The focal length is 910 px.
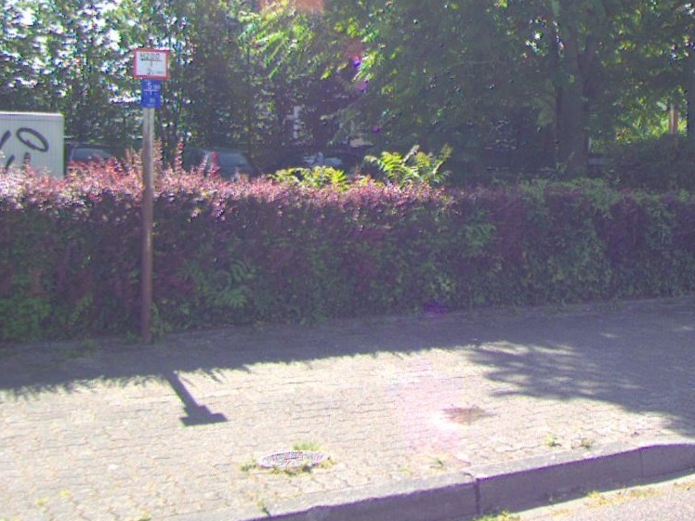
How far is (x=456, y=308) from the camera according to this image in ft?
26.8

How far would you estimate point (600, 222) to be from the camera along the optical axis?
29.3 ft

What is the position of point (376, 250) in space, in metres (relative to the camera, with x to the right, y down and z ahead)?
(0.25, -0.09, 7.70)

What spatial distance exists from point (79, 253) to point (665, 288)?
591cm

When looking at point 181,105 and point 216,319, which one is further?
point 181,105

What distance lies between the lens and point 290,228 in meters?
7.31

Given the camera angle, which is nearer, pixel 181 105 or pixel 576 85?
pixel 576 85

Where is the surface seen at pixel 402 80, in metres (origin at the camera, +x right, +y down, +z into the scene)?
(0.94, -2.91, 15.19)

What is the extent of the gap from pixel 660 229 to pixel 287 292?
13.6ft

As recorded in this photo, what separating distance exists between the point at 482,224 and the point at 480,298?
699mm

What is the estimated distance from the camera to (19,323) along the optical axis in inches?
254

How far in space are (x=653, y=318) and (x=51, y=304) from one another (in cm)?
514

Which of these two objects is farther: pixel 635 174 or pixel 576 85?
pixel 576 85

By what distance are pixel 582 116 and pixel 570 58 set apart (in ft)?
5.68

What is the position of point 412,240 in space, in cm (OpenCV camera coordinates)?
(56, -17, 788)

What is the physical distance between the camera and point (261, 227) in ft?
23.6

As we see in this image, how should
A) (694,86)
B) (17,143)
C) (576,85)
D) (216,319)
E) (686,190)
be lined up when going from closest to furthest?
(216,319) < (17,143) < (686,190) < (694,86) < (576,85)

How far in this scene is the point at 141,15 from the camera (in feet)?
88.4

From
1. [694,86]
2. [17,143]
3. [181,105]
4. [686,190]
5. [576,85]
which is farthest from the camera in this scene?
[181,105]

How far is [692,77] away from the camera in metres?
12.1

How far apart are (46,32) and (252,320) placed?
973 inches

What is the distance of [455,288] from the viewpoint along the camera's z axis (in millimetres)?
8224

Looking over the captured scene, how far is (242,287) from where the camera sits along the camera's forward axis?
7188 mm
